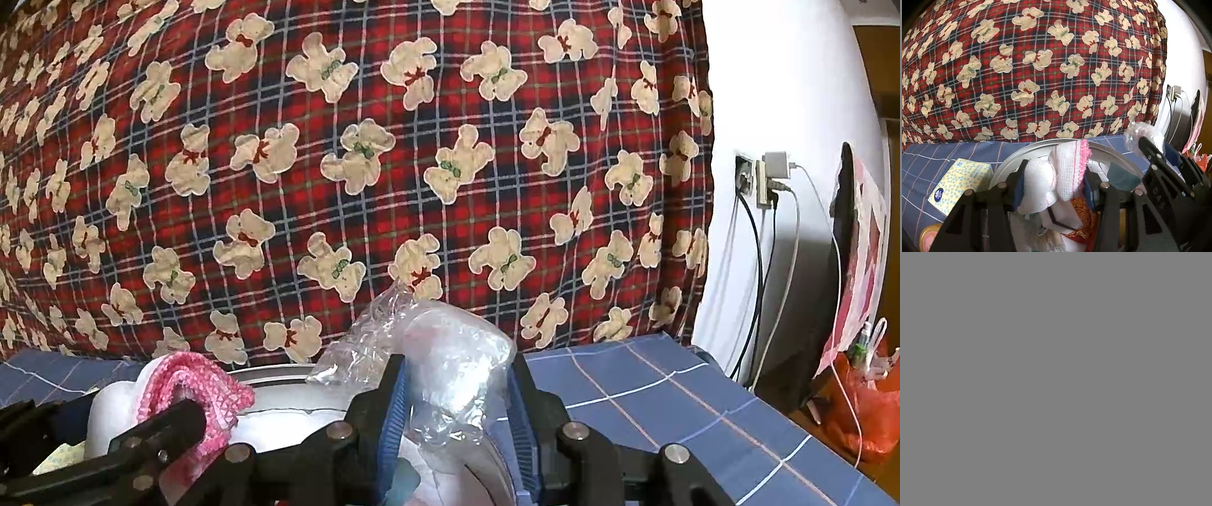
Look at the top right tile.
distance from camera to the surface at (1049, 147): 27 cm
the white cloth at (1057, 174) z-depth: 10 cm
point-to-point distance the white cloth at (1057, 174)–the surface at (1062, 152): 2 cm
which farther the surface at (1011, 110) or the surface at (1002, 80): the surface at (1011, 110)
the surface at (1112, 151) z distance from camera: 24 cm
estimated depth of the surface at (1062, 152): 11 cm
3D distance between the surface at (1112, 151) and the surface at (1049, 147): 15 cm
